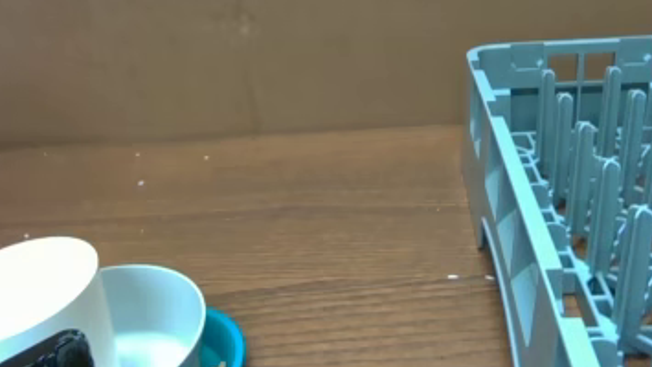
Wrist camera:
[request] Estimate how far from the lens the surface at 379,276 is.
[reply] From the lens, the surface at 379,276 is about 41.8 cm away.
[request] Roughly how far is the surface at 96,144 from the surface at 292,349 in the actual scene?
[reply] From the surface at 96,144 to the surface at 292,349 it is 42.2 cm.
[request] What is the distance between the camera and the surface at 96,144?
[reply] From the lens, the surface at 96,144 is about 68.6 cm away.
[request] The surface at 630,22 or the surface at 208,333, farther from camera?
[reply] For the surface at 630,22 versus the surface at 208,333, the deeper object is the surface at 630,22.
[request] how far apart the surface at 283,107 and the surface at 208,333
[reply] From the surface at 283,107 to the surface at 208,333 it is 32.4 cm.
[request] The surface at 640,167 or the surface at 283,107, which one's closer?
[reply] Of the surface at 283,107 and the surface at 640,167, the one in front from the camera's view is the surface at 640,167.
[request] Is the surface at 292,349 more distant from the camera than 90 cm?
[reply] No
